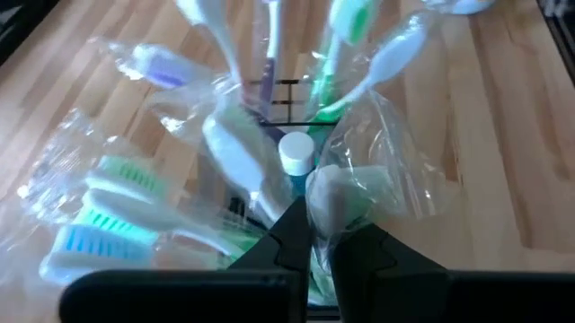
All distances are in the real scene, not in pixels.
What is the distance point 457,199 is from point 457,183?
1.7 cm

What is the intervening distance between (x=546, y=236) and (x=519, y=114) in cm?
13.4

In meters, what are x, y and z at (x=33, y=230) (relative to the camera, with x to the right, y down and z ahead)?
(-0.248, 0.064, 0.279)

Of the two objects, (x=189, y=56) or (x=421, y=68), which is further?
(x=189, y=56)

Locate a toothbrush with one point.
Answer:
[334,194]

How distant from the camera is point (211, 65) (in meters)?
0.379

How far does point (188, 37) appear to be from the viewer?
41.1 cm

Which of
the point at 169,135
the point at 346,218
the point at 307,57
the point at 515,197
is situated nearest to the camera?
the point at 346,218

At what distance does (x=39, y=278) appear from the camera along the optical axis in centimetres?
25.5

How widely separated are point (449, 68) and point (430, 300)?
1.249 feet

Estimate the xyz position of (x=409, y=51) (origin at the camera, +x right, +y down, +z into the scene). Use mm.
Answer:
(53, -50, 128)

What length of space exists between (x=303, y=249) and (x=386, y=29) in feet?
1.323

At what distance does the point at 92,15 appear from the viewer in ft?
1.486

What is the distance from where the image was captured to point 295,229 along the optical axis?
0.253 ft

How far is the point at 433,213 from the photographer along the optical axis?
10.36 inches

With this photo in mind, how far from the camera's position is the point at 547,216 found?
10.03 inches

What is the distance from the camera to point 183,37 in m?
0.412

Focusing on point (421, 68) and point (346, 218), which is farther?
point (421, 68)
